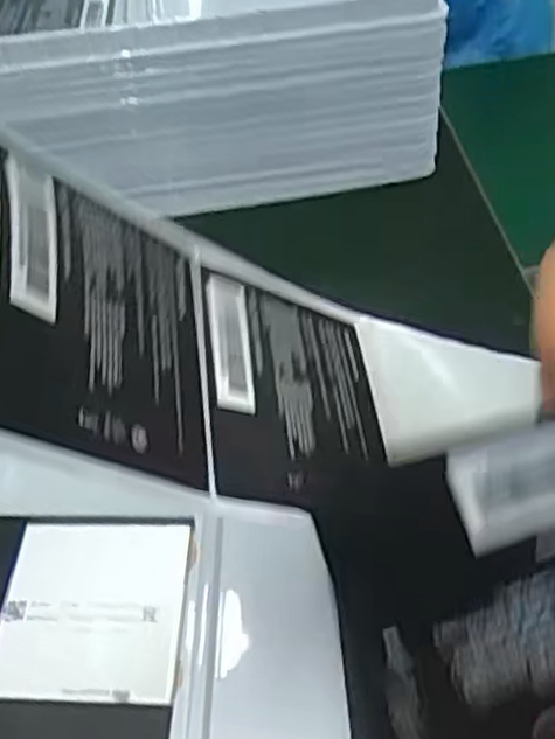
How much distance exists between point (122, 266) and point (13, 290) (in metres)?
0.05

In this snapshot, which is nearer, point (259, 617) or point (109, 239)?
point (109, 239)

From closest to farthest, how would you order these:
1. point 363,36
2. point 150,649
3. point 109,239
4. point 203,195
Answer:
point 109,239, point 150,649, point 363,36, point 203,195

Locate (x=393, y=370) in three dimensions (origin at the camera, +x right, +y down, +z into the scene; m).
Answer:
(0.046, 0.000, 0.347)

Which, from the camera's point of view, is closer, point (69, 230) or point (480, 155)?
point (69, 230)

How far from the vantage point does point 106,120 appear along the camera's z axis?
19.19 inches

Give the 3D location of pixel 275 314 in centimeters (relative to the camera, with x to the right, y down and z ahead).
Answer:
(-0.1, -1.9, 29.4)

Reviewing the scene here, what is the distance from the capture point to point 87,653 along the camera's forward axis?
12.87 inches

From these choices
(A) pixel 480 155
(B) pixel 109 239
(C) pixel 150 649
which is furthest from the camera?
(A) pixel 480 155

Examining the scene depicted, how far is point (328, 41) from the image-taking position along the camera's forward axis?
47.0 centimetres

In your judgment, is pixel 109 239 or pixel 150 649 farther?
pixel 150 649

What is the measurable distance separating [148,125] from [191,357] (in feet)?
0.93

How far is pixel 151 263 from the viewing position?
0.25 metres

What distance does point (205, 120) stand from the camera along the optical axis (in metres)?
0.50

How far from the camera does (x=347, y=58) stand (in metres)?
0.48

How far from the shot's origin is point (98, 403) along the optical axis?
0.21m

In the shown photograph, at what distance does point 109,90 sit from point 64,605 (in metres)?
0.28

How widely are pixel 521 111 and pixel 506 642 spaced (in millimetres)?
1064

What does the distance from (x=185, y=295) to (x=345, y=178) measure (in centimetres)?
29.9

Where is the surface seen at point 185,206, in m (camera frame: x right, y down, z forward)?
(-0.058, -0.102, 0.532)

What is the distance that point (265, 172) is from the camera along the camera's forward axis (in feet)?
1.72

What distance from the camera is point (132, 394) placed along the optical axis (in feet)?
0.73
